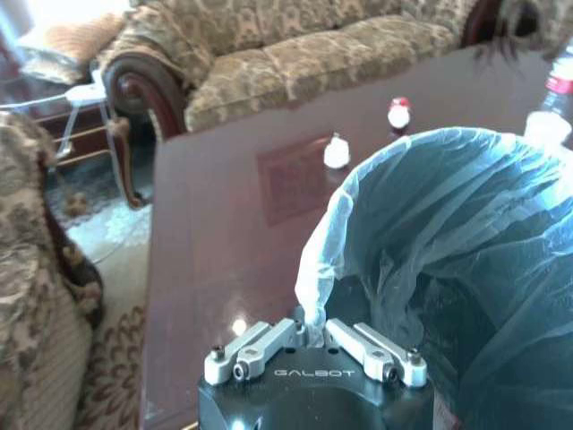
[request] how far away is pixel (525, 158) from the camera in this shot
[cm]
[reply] 23 centimeters, roughly.
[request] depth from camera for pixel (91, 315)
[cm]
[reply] Pixel (91, 315) sits about 116 centimeters away.
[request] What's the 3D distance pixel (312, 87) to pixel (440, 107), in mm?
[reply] It comes to 714 millimeters.
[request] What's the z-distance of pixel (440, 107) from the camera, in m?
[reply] Close to 1.02 meters.
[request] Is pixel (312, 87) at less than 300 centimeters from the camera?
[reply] Yes
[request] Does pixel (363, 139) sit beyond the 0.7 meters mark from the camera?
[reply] Yes
